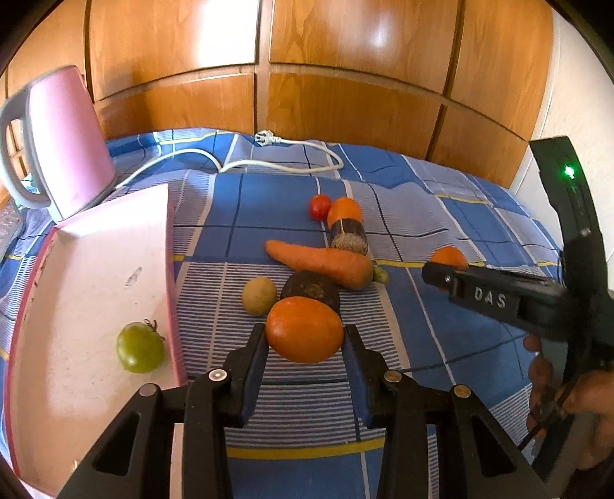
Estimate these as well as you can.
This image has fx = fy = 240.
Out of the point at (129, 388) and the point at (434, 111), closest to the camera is the point at (129, 388).
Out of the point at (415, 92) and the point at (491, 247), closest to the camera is the point at (491, 247).
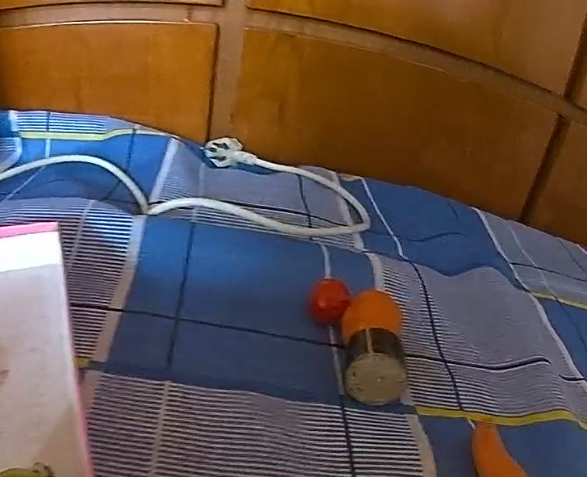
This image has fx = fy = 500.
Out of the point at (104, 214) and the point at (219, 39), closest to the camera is the point at (104, 214).
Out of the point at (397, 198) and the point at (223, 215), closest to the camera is the point at (223, 215).
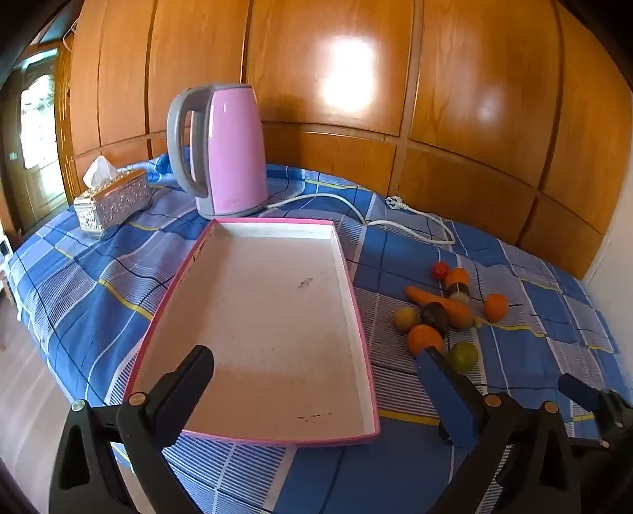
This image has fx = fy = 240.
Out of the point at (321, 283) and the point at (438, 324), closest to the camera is the point at (438, 324).
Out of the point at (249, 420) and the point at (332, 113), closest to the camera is the point at (249, 420).
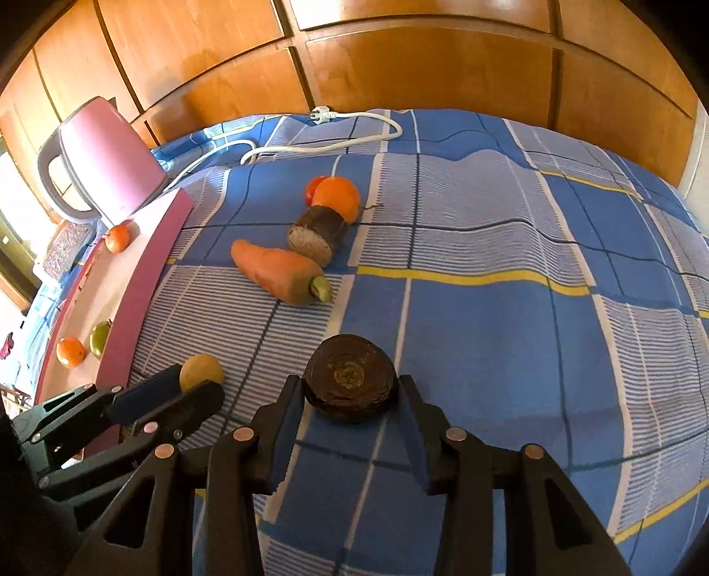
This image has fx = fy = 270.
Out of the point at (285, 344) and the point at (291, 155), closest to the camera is the point at (285, 344).
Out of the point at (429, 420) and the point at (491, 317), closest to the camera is the point at (429, 420).
